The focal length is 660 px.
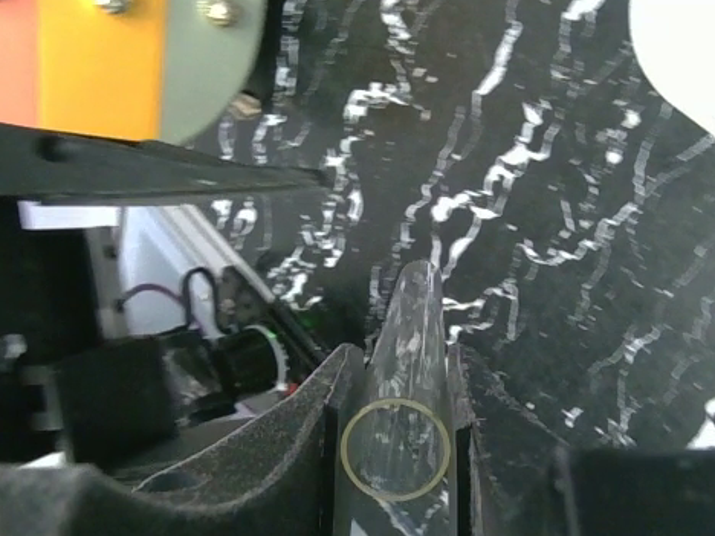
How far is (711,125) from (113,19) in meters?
0.393

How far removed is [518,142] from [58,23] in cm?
29.2

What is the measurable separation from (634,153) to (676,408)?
144mm

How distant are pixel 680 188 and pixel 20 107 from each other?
1.312 feet

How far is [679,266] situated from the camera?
334 mm

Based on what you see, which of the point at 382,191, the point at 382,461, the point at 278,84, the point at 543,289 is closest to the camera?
the point at 382,461

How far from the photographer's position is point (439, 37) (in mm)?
423

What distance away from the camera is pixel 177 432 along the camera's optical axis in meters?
0.261

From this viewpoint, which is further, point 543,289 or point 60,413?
point 543,289

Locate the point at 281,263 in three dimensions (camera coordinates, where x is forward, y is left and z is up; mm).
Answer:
(606, 65, 4)

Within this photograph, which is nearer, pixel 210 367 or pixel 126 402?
pixel 126 402

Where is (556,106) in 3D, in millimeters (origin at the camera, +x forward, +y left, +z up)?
(370, -114, 93)

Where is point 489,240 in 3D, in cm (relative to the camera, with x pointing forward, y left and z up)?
(42.6, -8.7, 1.8)

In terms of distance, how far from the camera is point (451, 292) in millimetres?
460

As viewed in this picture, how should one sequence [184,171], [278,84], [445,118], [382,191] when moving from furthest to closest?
[278,84] > [382,191] > [445,118] > [184,171]

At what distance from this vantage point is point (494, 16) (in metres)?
0.389

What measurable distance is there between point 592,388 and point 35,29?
1.319ft

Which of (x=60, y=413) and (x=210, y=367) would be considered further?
(x=210, y=367)

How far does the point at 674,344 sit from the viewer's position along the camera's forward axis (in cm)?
34.4

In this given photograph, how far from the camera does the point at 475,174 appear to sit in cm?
42.3

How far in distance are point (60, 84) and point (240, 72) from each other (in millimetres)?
130

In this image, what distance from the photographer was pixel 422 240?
471mm

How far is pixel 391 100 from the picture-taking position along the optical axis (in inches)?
18.32
